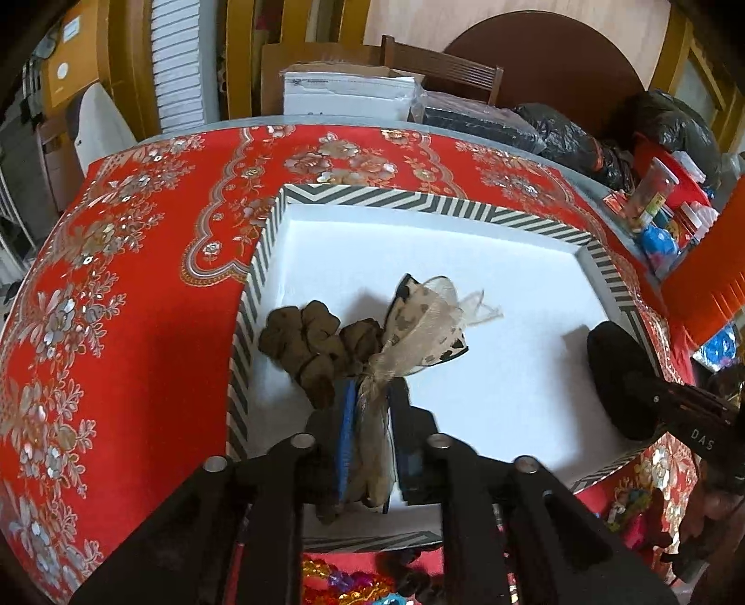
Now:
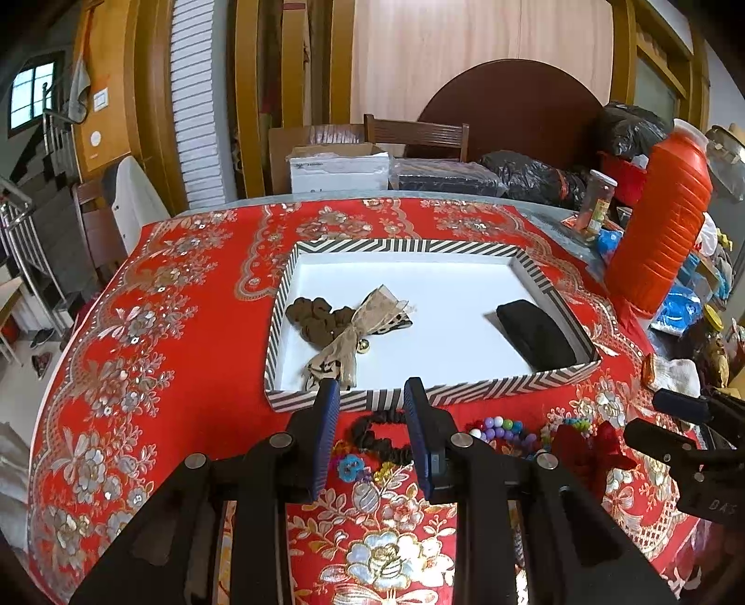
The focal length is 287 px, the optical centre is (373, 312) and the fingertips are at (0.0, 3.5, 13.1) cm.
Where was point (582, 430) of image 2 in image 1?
[641, 507]
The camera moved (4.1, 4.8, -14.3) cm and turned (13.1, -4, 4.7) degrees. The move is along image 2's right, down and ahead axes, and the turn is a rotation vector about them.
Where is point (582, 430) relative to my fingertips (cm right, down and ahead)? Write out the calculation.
Match in image 1: (641, 507)
Lens distortion: too large to triangulate
Depth by eye ~ 19.8 cm
Right of the camera ~ 19.6 cm
Down from the camera ~ 11.0 cm
From the fingertips = (right, down, depth) - fingertips = (19.6, 11.0, 19.8) - (0.0, 3.5, 13.1) = (19.6, 7.5, 6.7) cm
Between the fingers? no
